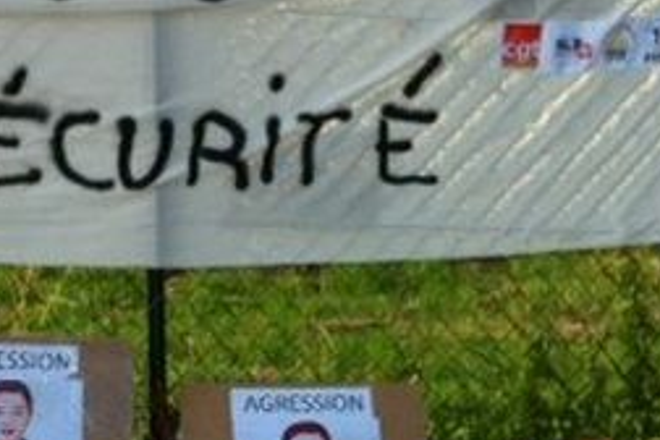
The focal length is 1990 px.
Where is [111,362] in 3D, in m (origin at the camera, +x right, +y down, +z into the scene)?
(-0.46, 0.30, 4.18)

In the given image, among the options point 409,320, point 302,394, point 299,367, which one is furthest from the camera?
point 409,320

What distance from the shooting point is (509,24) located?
14.3ft

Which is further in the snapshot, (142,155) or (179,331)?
(179,331)

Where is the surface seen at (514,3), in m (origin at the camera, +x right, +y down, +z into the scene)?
(0.40, -0.47, 4.36)

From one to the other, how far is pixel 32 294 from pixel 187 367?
104 cm

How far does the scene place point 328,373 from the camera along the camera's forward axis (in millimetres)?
5994

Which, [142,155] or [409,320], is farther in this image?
[409,320]

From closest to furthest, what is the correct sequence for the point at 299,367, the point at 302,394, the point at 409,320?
the point at 302,394 → the point at 299,367 → the point at 409,320

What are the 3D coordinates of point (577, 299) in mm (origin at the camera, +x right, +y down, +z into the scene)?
(1054, 342, 8597)

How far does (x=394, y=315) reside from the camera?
837 cm

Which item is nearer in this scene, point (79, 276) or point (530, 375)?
point (530, 375)

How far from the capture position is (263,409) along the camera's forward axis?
4.17m

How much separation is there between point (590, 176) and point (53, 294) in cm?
352

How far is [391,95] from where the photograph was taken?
4330mm

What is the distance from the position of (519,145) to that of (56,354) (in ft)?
3.64

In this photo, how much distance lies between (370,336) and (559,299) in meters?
1.12

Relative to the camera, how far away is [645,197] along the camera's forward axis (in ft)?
14.7

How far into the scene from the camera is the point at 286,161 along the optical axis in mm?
4300

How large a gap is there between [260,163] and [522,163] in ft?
1.90

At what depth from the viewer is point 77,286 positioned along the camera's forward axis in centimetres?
883

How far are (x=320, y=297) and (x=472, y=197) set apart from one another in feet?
14.8

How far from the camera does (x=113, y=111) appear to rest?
4231 mm
